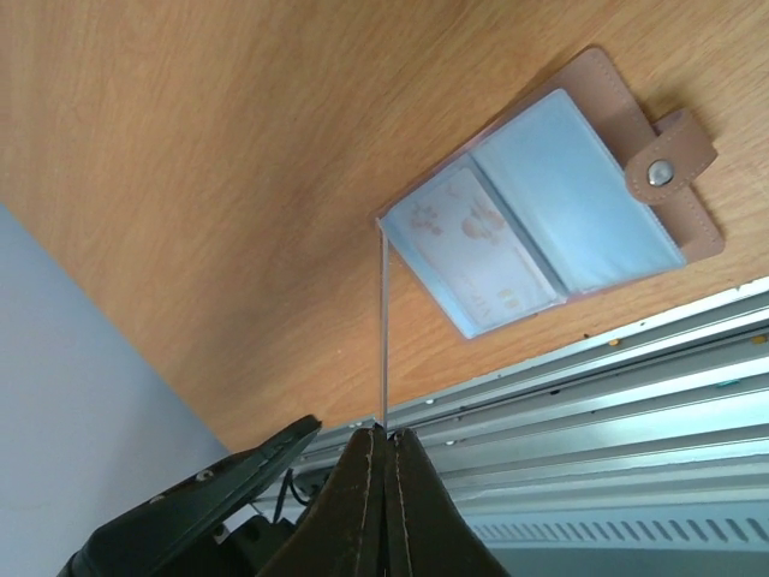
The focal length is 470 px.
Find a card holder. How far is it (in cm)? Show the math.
Pixel: (530, 221)
Edge pixels: (443, 309), (694, 119)
Size in the image = √((694 - 443)² + (309 - 119)²) = 315 px
Physical size ≈ 16.2 cm
Depth = focal length × physical size / size in the image = 470 × 16.2 / 315 = 24.2 cm
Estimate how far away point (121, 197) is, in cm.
45.6
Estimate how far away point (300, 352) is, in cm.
43.5
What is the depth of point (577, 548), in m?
0.370
